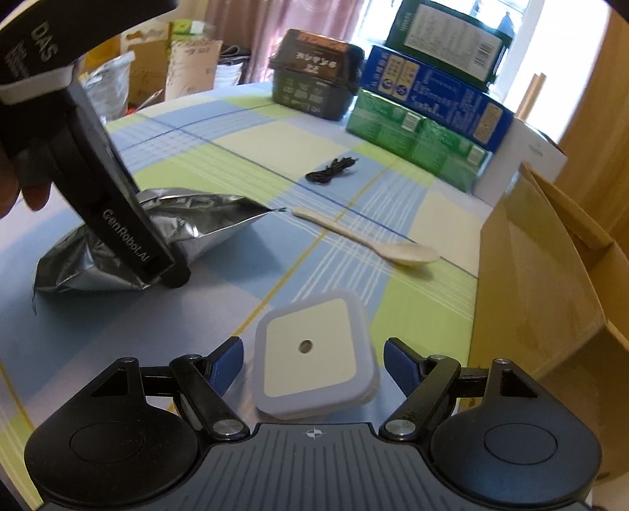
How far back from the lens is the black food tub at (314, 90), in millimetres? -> Approximately 488 millimetres
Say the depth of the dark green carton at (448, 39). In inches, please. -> Approximately 13.0 inches
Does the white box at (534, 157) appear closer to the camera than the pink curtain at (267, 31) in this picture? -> Yes
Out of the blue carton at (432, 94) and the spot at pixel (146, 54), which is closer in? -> The blue carton at (432, 94)
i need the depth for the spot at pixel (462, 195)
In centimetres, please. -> Approximately 46.5 centimetres
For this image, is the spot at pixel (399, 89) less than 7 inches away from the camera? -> No
